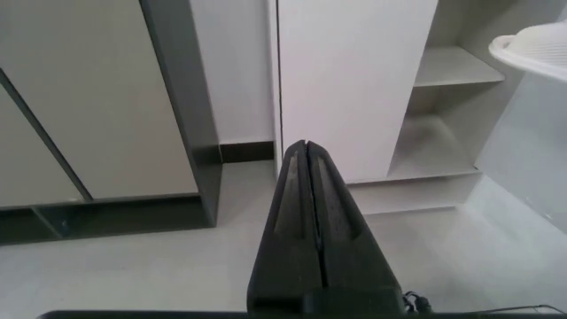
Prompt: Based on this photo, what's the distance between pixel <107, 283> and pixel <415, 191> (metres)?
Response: They're about 0.70 m apart.

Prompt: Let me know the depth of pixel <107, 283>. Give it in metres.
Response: 0.58 m.

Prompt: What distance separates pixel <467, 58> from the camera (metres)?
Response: Approximately 0.58 m.

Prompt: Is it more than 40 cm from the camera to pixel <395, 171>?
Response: Yes

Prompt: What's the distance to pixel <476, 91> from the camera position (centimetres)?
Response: Approximately 61 cm.

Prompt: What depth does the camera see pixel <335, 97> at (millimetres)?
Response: Depth: 473 mm.

